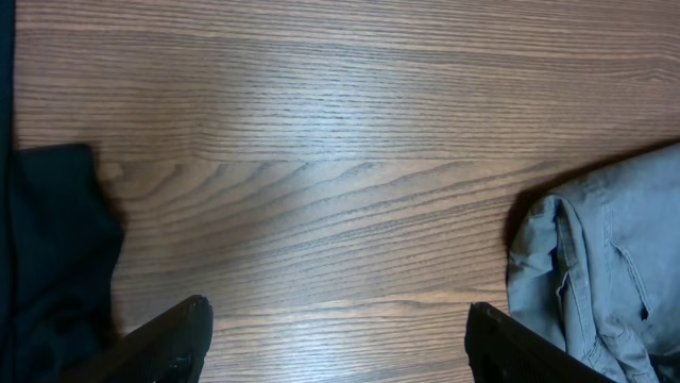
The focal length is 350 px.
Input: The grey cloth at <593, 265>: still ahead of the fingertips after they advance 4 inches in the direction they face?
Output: yes
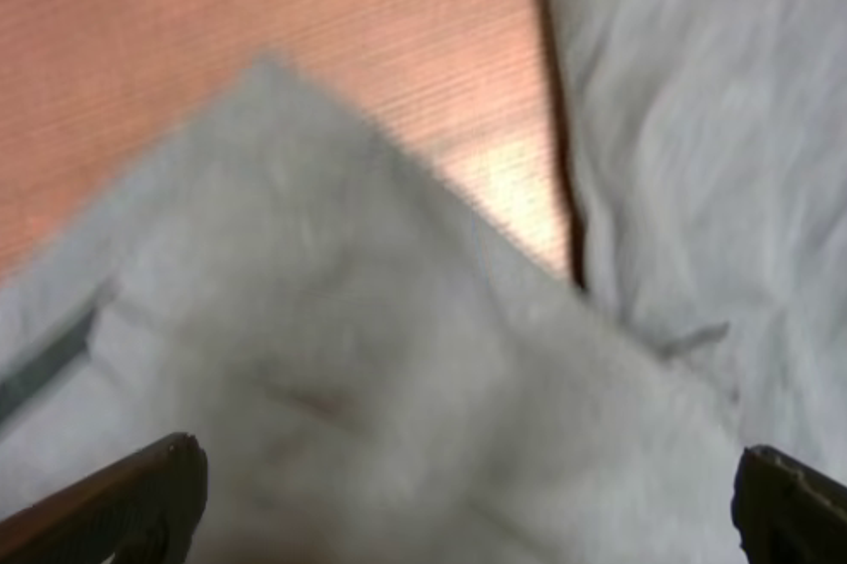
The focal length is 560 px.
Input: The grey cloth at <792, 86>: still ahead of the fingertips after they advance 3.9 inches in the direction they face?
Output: yes
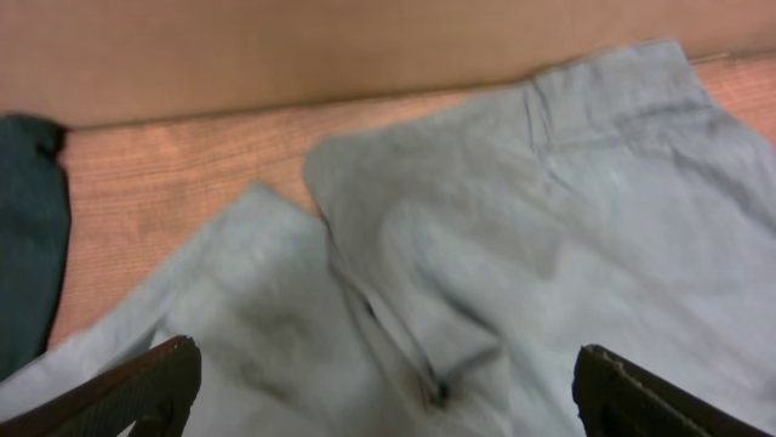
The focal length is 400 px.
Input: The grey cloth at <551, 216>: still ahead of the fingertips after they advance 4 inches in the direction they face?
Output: yes
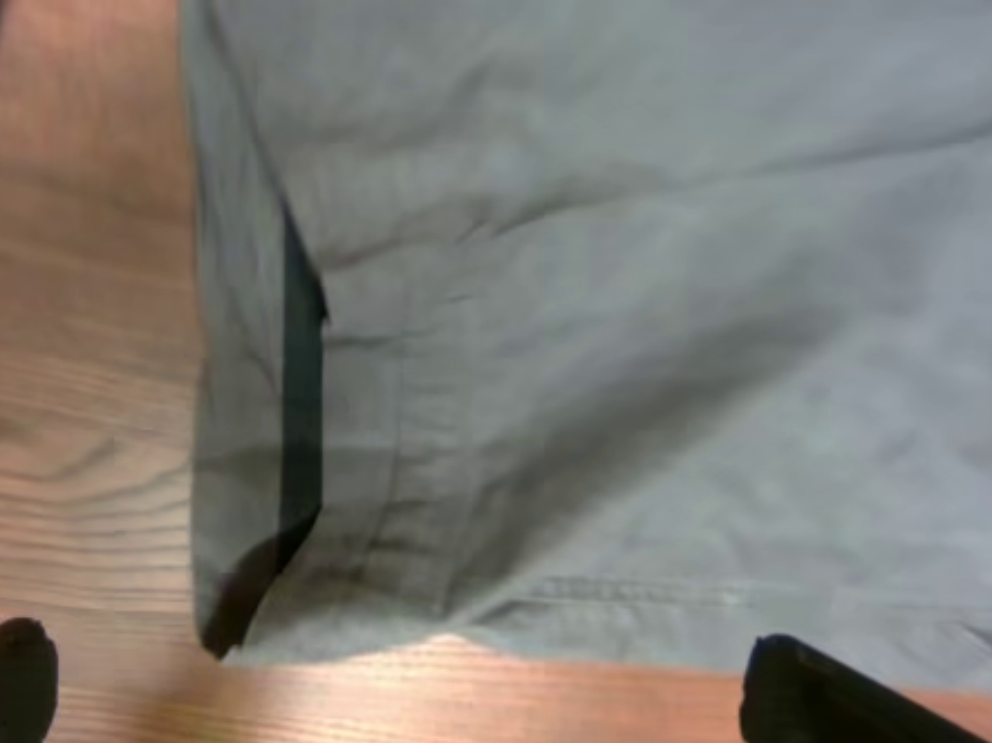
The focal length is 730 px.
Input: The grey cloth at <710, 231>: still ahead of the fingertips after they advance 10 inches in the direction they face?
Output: no
